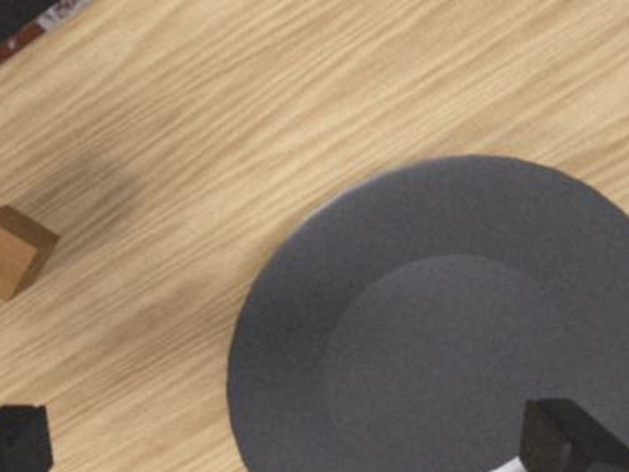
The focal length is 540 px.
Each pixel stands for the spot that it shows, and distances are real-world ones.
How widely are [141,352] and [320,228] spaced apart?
0.099 metres

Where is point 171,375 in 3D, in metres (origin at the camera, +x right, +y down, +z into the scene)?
(-0.066, 0.064, 0.242)

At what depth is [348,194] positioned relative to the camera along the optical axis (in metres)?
0.219

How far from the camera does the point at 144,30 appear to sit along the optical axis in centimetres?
21.4

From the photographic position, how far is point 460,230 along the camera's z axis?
23.3 cm

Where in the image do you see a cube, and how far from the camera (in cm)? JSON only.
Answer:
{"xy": [4, 251], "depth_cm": 20.0}

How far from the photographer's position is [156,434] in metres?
0.247

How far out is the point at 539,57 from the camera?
9.10 inches

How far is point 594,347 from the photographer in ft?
0.819

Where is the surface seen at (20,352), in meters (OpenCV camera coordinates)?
(-0.132, 0.052, 0.233)

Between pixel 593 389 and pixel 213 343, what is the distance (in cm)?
17.5

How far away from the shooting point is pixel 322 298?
232mm

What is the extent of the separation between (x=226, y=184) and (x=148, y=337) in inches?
3.04

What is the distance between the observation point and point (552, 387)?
0.256m

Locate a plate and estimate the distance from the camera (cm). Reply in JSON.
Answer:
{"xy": [445, 340], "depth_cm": 24.7}
